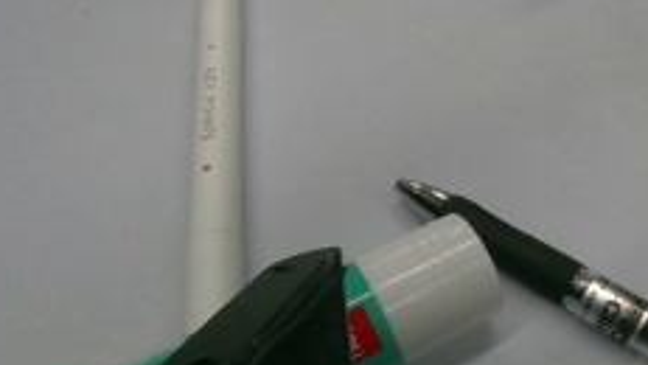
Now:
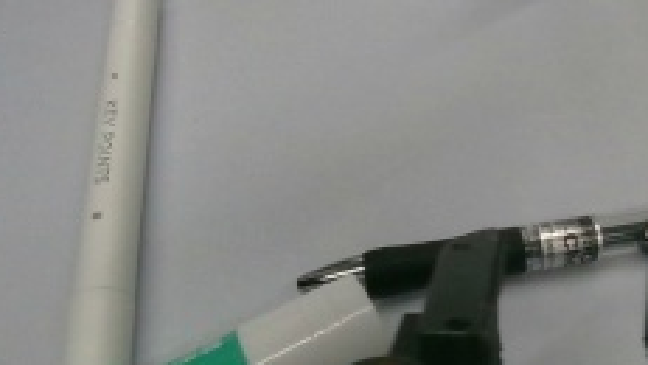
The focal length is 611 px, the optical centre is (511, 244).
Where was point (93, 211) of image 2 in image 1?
[203, 164]
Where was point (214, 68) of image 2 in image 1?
[296, 44]
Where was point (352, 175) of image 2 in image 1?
[431, 138]
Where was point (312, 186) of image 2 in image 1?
[396, 148]
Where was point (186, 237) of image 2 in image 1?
[282, 192]
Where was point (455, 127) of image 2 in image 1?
[524, 97]
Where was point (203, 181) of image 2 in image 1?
[294, 143]
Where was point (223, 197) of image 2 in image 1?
[313, 158]
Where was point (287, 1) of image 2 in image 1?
out of view
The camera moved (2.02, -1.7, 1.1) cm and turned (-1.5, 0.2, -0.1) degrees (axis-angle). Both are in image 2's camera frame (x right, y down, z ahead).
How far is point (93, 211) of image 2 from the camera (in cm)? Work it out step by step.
Same point in image 1: (203, 164)
Lens distortion: small
With the camera's turn undone = (203, 164) rotated by (1.5, -0.2, 0.1) degrees = (199, 147)
Parallax in x = 199 − 93 = 106 px
Pixels from centre = 199 − 511 = -312 px
Depth = (focal length × move right − pixels from centre × move ahead) / parallax = (611 × 2.02 − (-312) × 1.1) / 106 = (1234.22 − (-343.2)) / 106 = 1577.42 / 106 = 14.9 cm
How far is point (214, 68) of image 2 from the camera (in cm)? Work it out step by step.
Same point in image 1: (296, 44)
Lens distortion: small
With the camera's turn undone = (296, 44) rotated by (1.5, -0.2, 0.1) degrees = (292, 25)
Parallax in x = 292 − 214 = 78 px
Pixels from centre = 292 − 511 = -219 px
Depth = (focal length × move right − pixels from centre × move ahead) / parallax = (611 × 2.02 − (-219) × 1.1) / 78 = (1234.22 − (-240.9)) / 78 = 1475.12 / 78 = 18.9 cm
